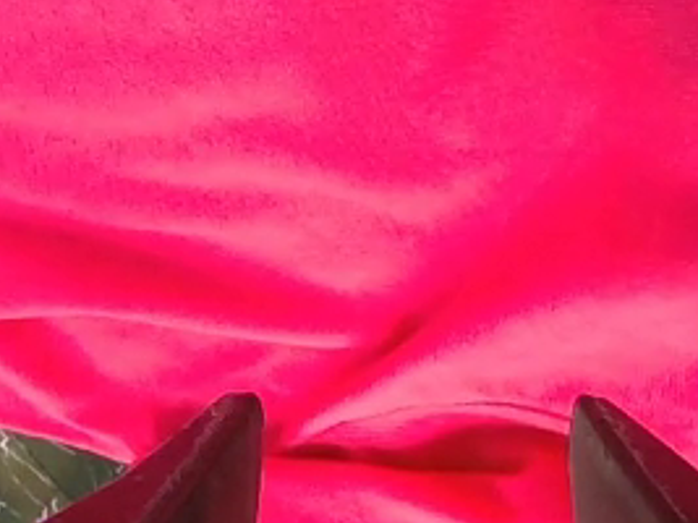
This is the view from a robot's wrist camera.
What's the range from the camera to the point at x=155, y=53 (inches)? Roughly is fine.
8 inches
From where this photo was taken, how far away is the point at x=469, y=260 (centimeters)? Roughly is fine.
19 centimeters
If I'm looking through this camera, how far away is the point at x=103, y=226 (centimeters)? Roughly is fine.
23 centimeters
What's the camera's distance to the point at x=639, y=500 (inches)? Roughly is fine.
4 inches
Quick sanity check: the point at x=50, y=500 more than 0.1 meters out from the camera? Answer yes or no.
yes
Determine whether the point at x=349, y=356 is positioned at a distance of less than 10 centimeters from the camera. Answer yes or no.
no
